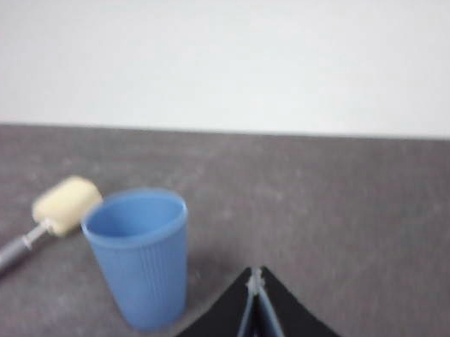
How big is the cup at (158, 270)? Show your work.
Real size ≈ 12.2 cm
Edges: (122, 193), (179, 314)
Size in pixels = sqrt((179 - 122)^2 + (314 - 193)^2) = 134 px
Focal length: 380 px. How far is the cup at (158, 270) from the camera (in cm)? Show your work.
Distance = focal length * real size / size in pixels = 380 * 12.2 / 134 = 34.6 cm
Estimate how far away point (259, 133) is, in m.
0.792
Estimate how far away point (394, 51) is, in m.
0.672
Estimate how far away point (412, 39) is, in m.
0.657
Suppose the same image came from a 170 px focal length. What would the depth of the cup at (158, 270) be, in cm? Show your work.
Distance = focal length * real size / size in pixels = 170 * 12.2 / 134 = 15.5 cm
